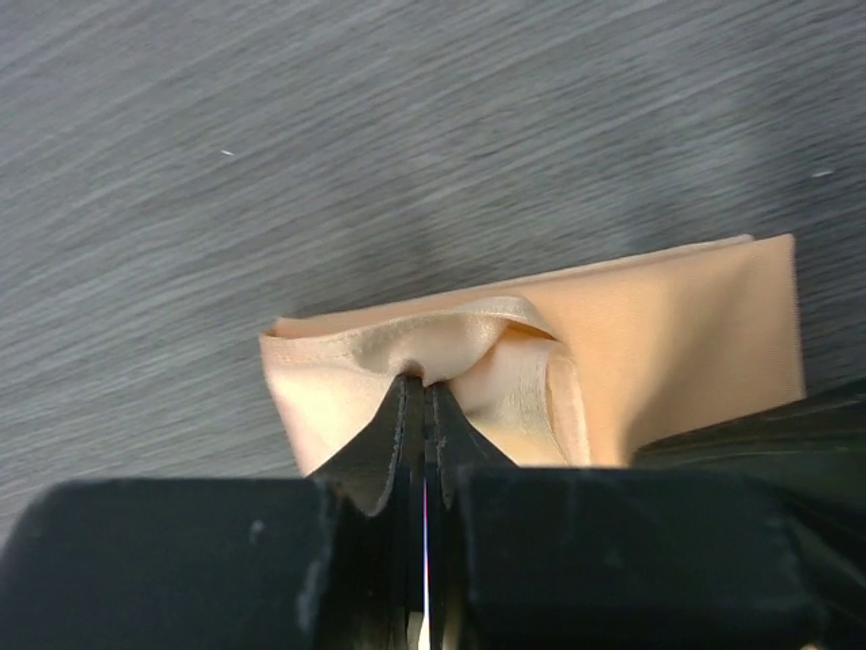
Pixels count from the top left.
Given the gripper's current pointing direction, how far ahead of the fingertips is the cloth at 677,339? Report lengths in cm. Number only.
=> 1.0
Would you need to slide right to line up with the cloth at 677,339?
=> Yes.
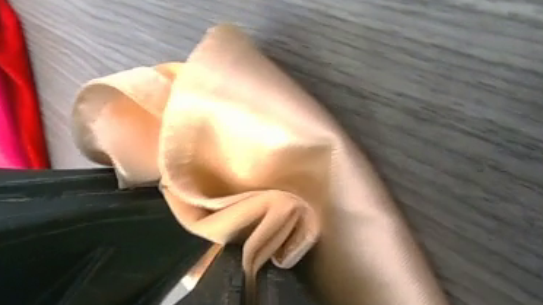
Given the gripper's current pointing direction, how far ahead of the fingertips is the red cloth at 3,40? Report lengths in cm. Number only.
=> 19.5
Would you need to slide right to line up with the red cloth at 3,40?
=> No.
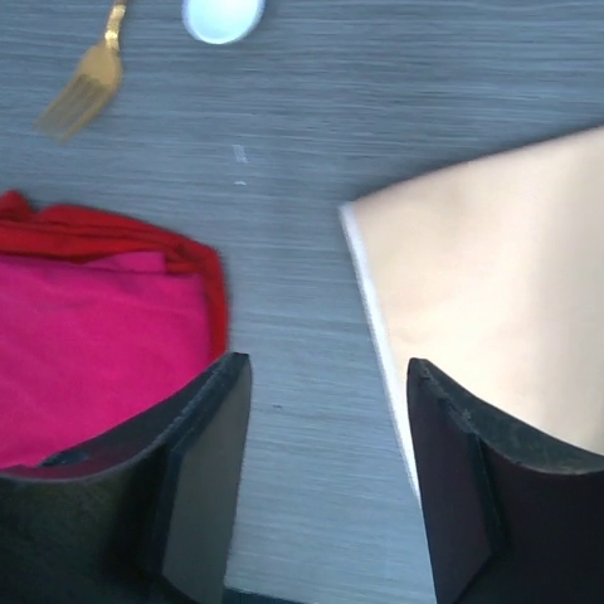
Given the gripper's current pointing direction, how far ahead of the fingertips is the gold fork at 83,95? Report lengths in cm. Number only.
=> 22.4
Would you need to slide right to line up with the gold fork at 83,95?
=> No.
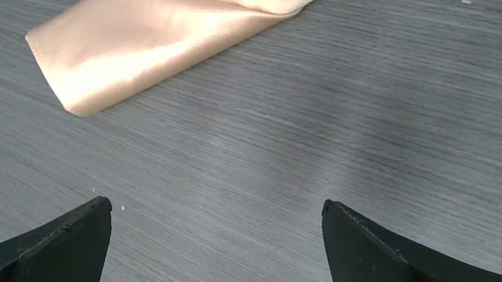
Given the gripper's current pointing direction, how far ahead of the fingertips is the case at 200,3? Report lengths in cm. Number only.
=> 14.6
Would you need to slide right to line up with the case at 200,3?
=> No.
